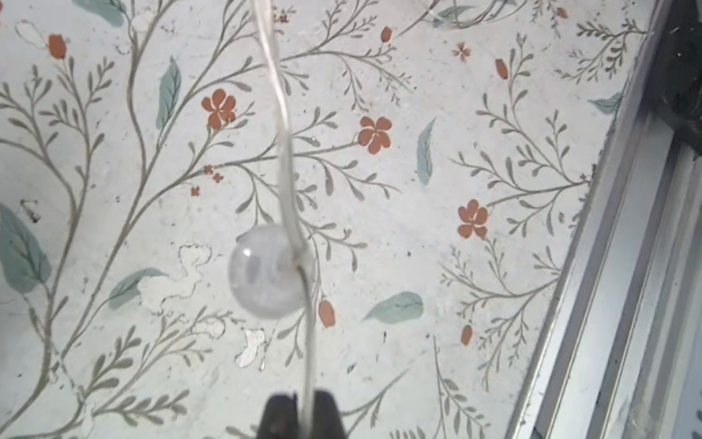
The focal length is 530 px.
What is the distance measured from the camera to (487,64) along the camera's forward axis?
10.82 inches

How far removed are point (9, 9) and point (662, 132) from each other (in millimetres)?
346

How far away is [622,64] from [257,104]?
0.229 m

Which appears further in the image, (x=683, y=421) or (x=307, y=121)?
(x=683, y=421)

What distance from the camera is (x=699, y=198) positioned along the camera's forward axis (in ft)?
1.092

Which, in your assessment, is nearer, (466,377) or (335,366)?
(335,366)

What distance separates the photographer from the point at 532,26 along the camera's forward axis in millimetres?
290

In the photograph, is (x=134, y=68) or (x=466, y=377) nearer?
(x=134, y=68)

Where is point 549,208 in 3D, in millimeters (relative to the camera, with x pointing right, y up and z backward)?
(102, 8, -286)

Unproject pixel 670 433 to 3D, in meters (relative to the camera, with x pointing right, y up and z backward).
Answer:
(0.162, -0.098, -0.306)

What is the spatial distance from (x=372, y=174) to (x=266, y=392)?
0.312 feet

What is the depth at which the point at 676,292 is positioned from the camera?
31.7cm

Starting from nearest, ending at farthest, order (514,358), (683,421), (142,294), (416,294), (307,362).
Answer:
(142,294) → (307,362) → (416,294) → (514,358) → (683,421)

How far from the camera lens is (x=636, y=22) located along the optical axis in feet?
1.075

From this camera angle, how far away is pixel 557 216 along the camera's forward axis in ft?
0.943

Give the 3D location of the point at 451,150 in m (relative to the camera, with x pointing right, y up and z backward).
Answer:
(0.048, 0.033, -0.262)

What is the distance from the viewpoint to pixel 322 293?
0.229 metres

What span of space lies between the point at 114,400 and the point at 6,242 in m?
0.064

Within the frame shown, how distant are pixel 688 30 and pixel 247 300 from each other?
31.4 cm

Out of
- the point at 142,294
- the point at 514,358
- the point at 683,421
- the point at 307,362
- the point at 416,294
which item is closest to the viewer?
the point at 142,294

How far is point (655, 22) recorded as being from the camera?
33.4 centimetres

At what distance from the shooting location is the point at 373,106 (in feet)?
0.801

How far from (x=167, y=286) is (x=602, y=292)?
22.0 cm
